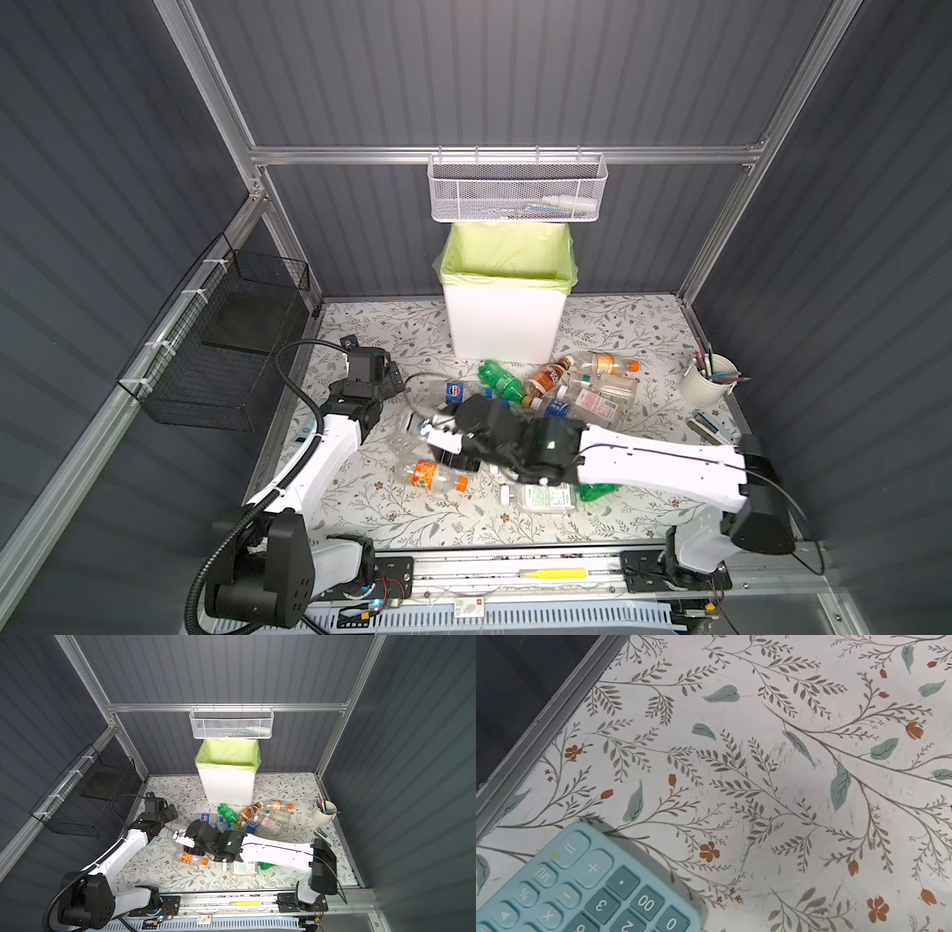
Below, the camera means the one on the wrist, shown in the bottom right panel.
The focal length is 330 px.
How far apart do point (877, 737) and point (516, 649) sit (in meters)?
0.33

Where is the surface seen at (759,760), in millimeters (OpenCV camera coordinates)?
(39, -18, 277)

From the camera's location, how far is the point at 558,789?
11.35 inches

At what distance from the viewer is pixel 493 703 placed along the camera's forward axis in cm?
33.4

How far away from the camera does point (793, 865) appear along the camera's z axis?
240mm

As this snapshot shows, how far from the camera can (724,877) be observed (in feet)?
0.80

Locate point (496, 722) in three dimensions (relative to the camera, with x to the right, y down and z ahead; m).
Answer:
(-0.189, -0.051, 0.344)

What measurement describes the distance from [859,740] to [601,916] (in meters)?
0.23

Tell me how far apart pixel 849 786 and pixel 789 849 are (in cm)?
7.0

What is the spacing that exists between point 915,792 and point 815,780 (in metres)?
0.08

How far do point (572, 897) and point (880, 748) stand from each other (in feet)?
0.83

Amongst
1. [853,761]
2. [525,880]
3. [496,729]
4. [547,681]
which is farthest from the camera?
[547,681]

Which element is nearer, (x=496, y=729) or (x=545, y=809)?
(x=545, y=809)

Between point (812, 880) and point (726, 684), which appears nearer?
point (812, 880)

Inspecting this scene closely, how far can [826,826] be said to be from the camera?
24.8cm

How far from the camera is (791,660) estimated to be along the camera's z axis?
12.29 inches

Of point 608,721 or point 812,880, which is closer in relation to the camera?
point 812,880

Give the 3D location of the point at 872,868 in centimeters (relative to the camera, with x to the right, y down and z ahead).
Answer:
(11.9, 6.0, 23.0)

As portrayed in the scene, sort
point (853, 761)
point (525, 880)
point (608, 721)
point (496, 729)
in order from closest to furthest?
point (525, 880) → point (853, 761) → point (608, 721) → point (496, 729)

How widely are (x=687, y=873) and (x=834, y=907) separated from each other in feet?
0.35

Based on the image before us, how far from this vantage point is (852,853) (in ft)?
0.78

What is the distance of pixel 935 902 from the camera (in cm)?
21.5

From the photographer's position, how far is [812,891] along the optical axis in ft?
0.76
